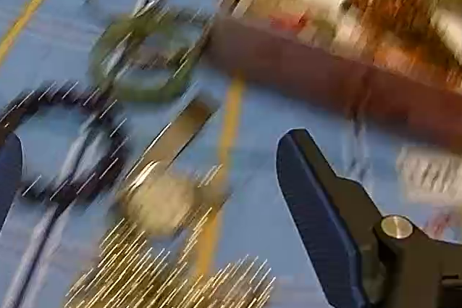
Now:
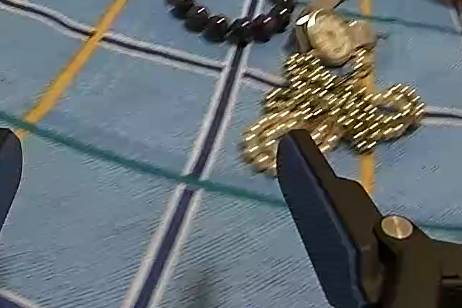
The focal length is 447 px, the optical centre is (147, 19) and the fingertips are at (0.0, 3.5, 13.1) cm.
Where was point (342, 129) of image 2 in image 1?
out of view
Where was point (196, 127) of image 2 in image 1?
out of view
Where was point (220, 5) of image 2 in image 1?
[39, 158]
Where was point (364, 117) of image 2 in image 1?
out of view
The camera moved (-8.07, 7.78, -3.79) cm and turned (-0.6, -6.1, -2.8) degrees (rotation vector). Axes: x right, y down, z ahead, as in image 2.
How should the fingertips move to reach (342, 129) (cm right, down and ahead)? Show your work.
Same point in image 1: out of view, so can't triangulate
Depth by eye ≈ 19.5 cm
Right of the camera ≈ 9.3 cm
Down from the camera ≈ 5.3 cm
Offset = (right, down, depth) - fingertips = (9.3, 5.3, 19.5) - (0.0, 3.5, 13.1) = (9.3, 1.8, 6.4) cm
If I closed now, would that point be between the fingertips? no
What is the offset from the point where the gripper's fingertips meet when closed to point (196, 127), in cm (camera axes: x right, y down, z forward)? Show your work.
Same point in image 1: out of view, so can't triangulate
Depth by eye ≈ 20.2 cm
Right of the camera = (x - centre x) * depth / focal length = (196 - 147) * 20.2 / 447 = 2.2 cm
Down from the camera = (y - centre y) * depth / focal length = (127 - 19) * 20.2 / 447 = 4.9 cm
Offset = (right, down, depth) - fingertips = (2.2, 4.9, 20.2) - (0.0, 3.5, 13.1) = (2.2, 1.4, 7.1) cm
If I closed now, would that point be between the fingertips? no
